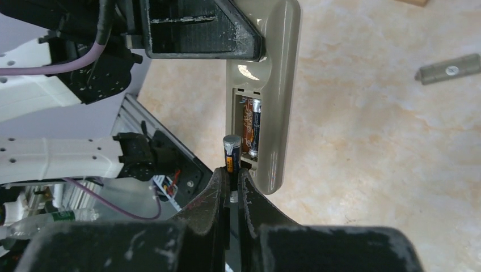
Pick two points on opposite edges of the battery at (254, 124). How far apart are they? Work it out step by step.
True span ≈ 4.1 cm
Endpoints: (253, 157), (256, 99)
Span in the image = sqrt((256 - 253)^2 + (157 - 99)^2) = 58 px
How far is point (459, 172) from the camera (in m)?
0.28
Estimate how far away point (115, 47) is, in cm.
25.2
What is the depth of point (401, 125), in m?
0.32
